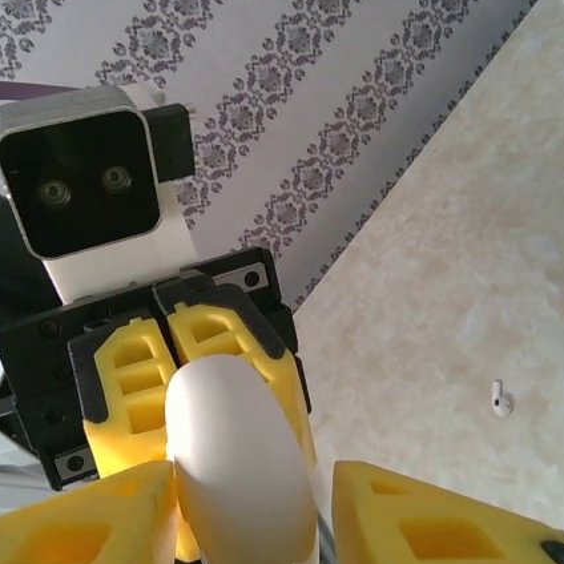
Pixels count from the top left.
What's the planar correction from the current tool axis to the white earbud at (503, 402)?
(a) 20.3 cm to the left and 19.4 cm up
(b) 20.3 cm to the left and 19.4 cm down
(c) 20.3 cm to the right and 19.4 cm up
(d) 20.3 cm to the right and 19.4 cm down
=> d
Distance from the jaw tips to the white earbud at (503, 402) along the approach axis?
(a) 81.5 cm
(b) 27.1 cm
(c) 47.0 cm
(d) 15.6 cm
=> b
